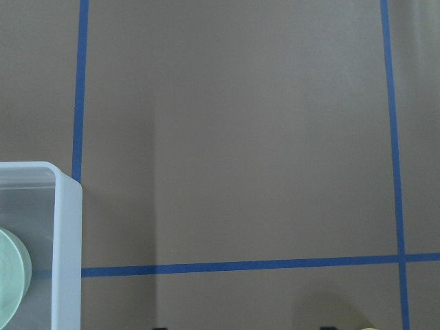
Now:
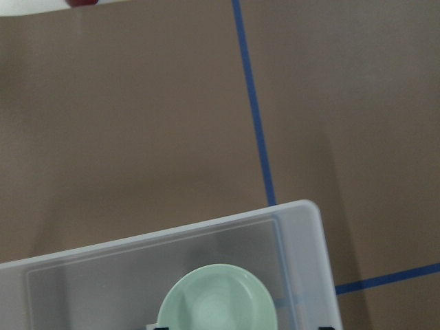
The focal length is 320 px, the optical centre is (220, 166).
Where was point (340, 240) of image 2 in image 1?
[143, 220]
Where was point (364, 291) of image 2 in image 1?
[157, 275]
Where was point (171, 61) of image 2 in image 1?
out of view
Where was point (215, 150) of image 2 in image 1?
[26, 106]
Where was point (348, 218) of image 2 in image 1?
[157, 199]
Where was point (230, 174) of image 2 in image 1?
[37, 134]
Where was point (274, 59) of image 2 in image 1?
[114, 20]
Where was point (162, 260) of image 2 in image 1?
out of view
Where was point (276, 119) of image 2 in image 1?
[101, 85]
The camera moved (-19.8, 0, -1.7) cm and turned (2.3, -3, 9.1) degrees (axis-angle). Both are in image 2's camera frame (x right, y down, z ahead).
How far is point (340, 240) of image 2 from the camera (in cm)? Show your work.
Same point in image 1: (143, 220)
Lens distortion: small
Without the rotation = (143, 220) rotated by (-2.3, 3, -9.1) degrees = (170, 243)
Disparity in x = 170 - 340 = -170 px
Pixels from centre = 170 - 220 = -50 px
Depth = (focal length * move right - pixels from centre * move ahead) / disparity = (320 * (-19.8) - (-50) * (-1.7)) / (-170) = (-6336 - 85) / (-170) = -6421 / (-170) = 37.8 cm
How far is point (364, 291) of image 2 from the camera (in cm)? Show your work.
Same point in image 1: (157, 275)
Lens distortion: small
Without the rotation = (157, 275) rotated by (-2.3, 3, -9.1) degrees = (192, 296)
Disparity in x = 192 - 364 = -172 px
Pixels from centre = 192 - 220 = -28 px
Depth = (focal length * move right - pixels from centre * move ahead) / disparity = (320 * (-19.8) - (-28) * (-1.7)) / (-172) = (-6336 - 47.6) / (-172) = -6383.6 / (-172) = 37.1 cm
